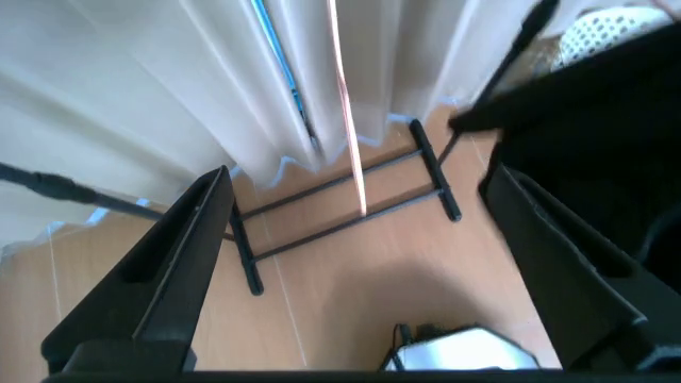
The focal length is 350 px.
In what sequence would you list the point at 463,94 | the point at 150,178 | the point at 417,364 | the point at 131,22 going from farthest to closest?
the point at 463,94 > the point at 150,178 > the point at 417,364 > the point at 131,22

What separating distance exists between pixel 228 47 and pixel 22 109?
413 mm

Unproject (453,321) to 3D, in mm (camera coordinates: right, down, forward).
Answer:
(403, 446, 1176)

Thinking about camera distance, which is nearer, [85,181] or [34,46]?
[34,46]

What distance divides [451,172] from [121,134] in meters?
1.048

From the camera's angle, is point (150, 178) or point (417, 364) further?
point (150, 178)

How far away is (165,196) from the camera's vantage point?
1258mm

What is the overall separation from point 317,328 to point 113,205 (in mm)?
828

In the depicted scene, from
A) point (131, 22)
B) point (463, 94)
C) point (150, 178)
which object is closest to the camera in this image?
point (131, 22)

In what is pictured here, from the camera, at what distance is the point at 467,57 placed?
107.5 centimetres

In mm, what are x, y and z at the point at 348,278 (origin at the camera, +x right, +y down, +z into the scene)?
(46, 310, 1235)

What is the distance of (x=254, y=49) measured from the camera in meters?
0.647

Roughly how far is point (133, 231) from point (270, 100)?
872 mm

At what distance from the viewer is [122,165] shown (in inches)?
38.84

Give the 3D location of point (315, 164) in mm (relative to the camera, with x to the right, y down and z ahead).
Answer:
(-74, -98, 1290)

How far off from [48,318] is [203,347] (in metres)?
0.605

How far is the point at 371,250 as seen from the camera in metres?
1.249

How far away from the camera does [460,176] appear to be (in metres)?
1.283

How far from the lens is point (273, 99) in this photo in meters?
0.845

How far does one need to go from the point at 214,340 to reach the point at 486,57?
1295mm

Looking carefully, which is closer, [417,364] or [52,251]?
[417,364]

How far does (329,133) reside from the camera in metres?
1.115

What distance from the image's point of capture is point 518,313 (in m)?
1.166
